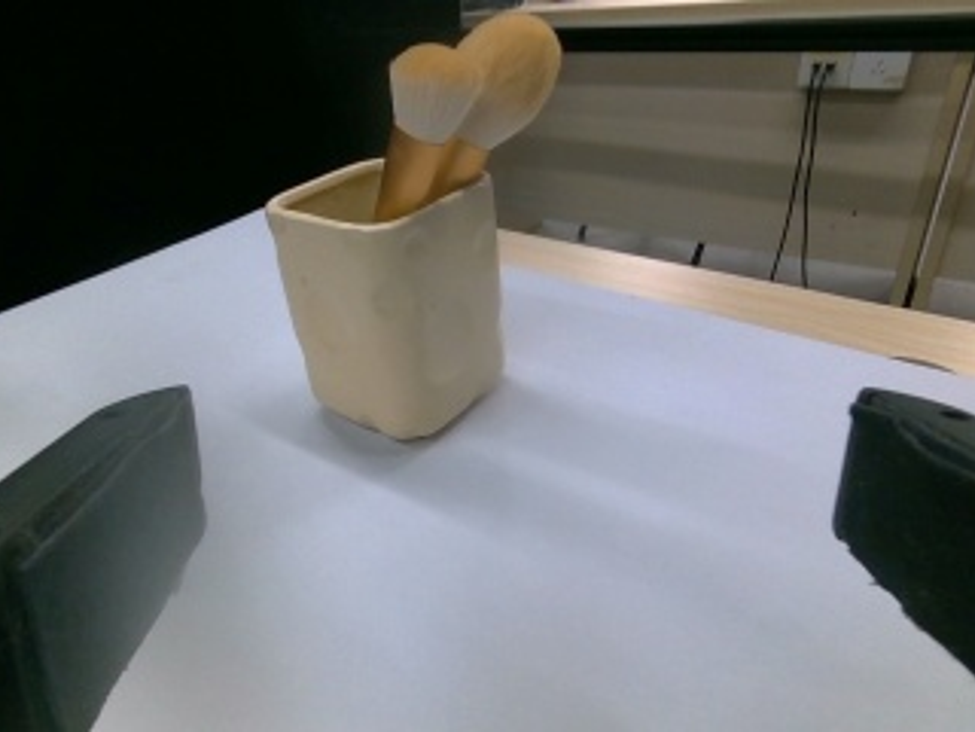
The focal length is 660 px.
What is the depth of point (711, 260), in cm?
148.1
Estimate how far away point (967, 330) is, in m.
0.379
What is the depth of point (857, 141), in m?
1.217
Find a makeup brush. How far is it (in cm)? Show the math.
Location: (437, 80)
Endpoints: (421, 207), (439, 43)
Size in the image = √((439 - 421)² + (207 - 43)²) = 165 px
Real size ≈ 6.0 cm
Distance from the camera = focal length · real size / size in the image = 660 · 6.0 / 165 = 24.0 cm
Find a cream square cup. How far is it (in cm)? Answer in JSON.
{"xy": [391, 285], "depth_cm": 26.1}
